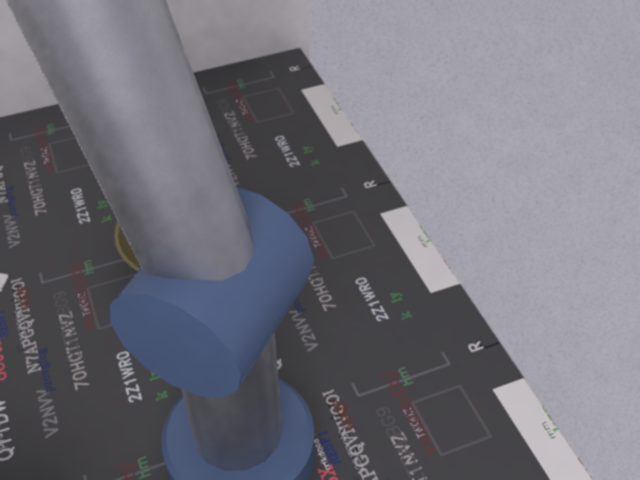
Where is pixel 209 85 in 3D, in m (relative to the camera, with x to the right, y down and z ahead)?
(-0.124, -0.173, 0.933)

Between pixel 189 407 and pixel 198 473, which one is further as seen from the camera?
pixel 198 473

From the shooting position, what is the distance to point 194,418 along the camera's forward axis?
0.536 meters

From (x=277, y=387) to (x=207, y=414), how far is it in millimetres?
51

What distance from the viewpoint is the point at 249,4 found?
918mm

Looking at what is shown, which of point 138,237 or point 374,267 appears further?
point 374,267

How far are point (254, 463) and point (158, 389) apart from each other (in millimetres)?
126

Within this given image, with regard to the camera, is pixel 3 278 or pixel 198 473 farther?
pixel 3 278

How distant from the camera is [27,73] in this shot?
87.4 cm

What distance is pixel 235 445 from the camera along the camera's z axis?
54.4 cm

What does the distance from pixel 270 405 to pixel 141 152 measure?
0.221 metres

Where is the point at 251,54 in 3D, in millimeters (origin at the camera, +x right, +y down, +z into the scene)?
(-79, -215, 963)

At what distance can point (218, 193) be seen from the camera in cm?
41.5

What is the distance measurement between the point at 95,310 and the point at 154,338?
0.278 m

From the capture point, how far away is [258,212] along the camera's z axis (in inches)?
18.39

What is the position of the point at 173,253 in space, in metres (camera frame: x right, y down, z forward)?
(-0.074, 0.007, 0.418)

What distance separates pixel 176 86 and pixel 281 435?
0.977ft

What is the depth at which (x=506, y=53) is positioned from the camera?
2.622 m

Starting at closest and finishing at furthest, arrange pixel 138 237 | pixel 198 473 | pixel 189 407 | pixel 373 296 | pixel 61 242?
pixel 138 237
pixel 189 407
pixel 198 473
pixel 373 296
pixel 61 242

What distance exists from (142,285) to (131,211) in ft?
0.158

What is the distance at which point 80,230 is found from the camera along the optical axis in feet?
2.551

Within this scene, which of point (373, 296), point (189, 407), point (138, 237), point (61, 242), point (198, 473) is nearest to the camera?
point (138, 237)

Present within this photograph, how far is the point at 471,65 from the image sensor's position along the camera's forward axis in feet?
8.462
